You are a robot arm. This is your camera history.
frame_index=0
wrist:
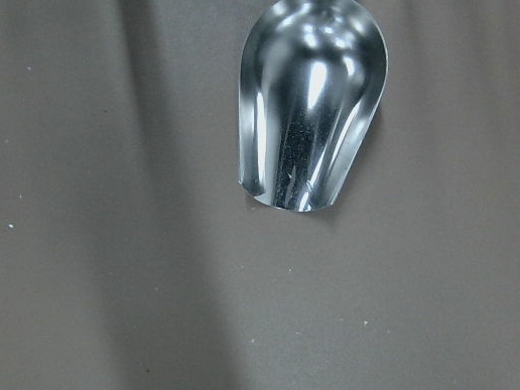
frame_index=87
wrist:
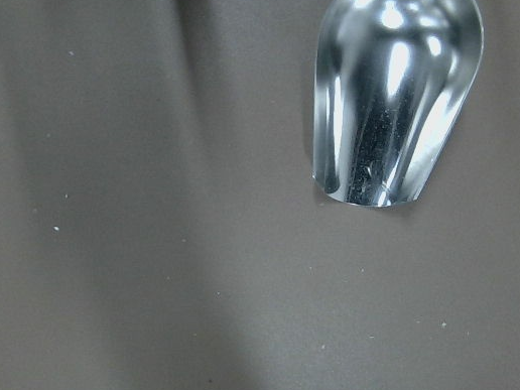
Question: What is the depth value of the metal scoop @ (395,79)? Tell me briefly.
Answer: Looks like 0.286 metres.

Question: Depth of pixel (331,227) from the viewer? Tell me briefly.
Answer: About 0.317 metres.

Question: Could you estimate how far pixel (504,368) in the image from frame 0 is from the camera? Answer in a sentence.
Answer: The camera is 0.339 metres from pixel (504,368) in the image from frame 0.

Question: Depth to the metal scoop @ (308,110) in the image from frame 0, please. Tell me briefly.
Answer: Roughly 0.319 metres from the viewpoint.

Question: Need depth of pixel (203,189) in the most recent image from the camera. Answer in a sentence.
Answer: It's about 0.318 metres away.

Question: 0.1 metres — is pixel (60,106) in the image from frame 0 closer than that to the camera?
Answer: No

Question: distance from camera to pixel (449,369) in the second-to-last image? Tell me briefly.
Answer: Looks like 0.341 metres.

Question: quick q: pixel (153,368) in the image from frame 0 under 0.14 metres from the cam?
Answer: No

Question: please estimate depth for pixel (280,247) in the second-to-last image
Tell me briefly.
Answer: Somewhere near 0.345 metres.

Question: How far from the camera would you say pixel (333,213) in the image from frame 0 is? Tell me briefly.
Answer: Roughly 0.343 metres.

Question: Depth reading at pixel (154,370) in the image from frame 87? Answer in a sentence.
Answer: It's 0.325 metres away.

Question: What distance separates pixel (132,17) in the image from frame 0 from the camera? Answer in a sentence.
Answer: It's 0.347 metres away.

